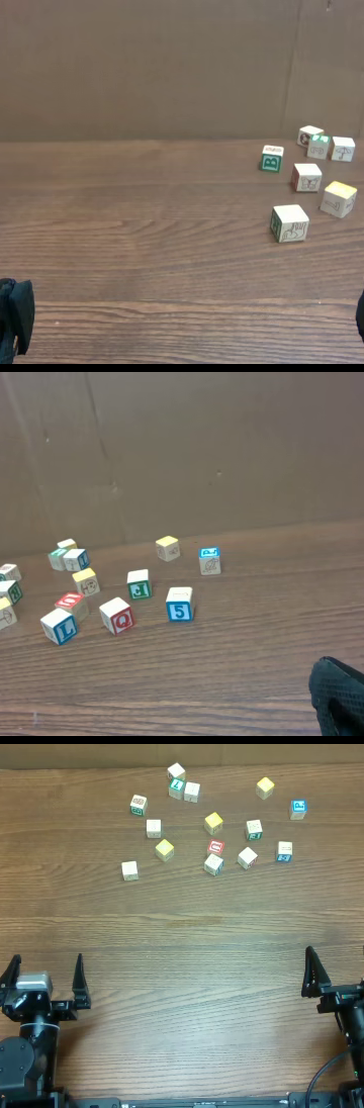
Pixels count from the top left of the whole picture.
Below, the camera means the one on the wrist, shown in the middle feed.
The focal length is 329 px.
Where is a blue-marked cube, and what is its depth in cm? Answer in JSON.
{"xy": [179, 605], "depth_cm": 39.4}
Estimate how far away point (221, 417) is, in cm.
53.1
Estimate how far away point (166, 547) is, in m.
0.540
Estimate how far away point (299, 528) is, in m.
0.573
